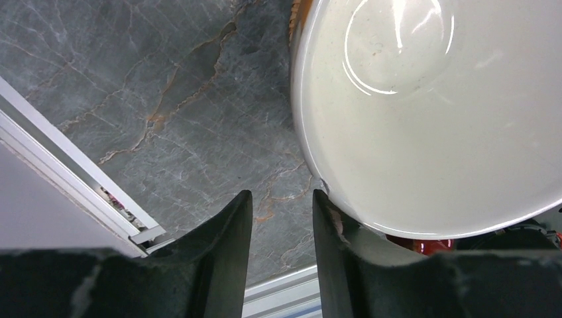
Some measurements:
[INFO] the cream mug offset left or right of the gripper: 74 millimetres right
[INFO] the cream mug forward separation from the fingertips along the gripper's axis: 43 millimetres
